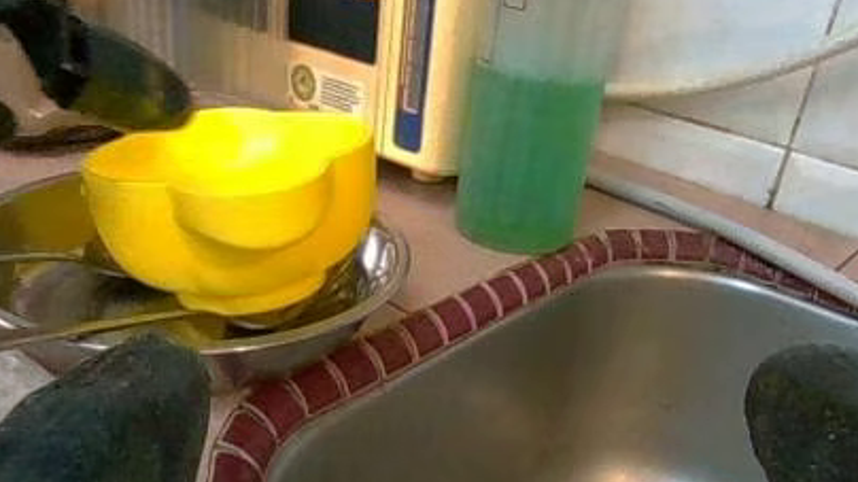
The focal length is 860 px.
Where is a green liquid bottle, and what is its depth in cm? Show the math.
Position in the image: (551, 43)
Edge pixels: (490, 24), (616, 45)
Span in pixels = √((616 − 490)² + (45 − 24)²) = 128 px
Actual span ≈ 5.5 cm
Depth = focal length × actual span / span in pixels = 860 × 5.5 / 128 = 37.0 cm
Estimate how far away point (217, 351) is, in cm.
27.3
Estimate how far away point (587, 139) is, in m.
0.390
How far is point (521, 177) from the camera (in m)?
0.390
